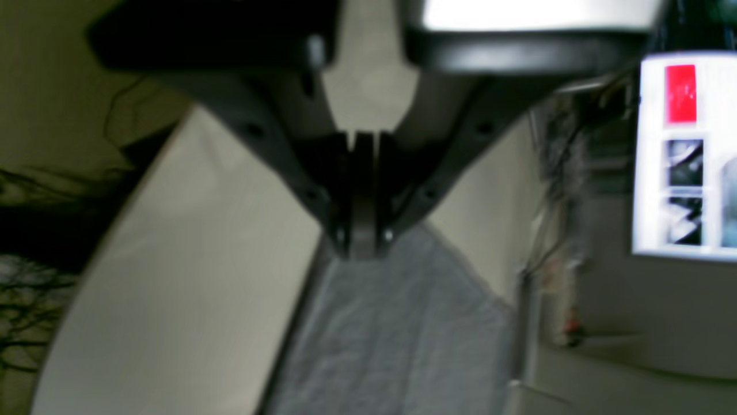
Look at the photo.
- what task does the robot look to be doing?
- Probably handling or folding fabric.
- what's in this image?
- A blurry wrist-camera view of a dark gripper over a pale table with grey fabric on it, with a bright screen at the right and tangled cables at the left.
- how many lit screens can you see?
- There is one lit screen.
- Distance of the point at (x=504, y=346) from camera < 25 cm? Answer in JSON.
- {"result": false}
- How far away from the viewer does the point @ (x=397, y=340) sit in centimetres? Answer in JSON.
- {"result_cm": 28.0}
